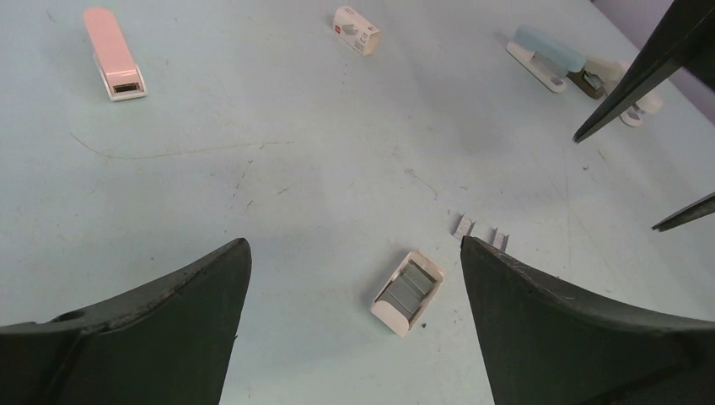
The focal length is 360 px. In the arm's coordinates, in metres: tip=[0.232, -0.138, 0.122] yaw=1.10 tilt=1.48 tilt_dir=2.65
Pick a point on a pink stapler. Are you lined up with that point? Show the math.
Pink stapler: at (120, 72)
Where the gripper would land if lowered vertically: (308, 326)
Error right in the image ≈ -0.165 m
Error up in the image ≈ 0.170 m
Image right, in the arm's axes = (cos(yaw), sin(yaw)) = (cos(1.10), sin(1.10)) = (0.454, 0.891)
Image up, in the arm's axes = (-sin(yaw), cos(yaw)) = (-0.891, 0.454)
Move = error right × image right + error up × image up = -0.165 × (0.454, 0.891) + 0.170 × (-0.891, 0.454) = (-0.226, -0.070) m
Goal = tip + move = (0.232, -0.138) + (-0.226, -0.070) = (0.006, -0.208) m
Distance to move = √((-0.226)² + (-0.070)²) = 0.237 m
Lined up (within 0.02 m)? 0.237 ≥ 0.02, so no
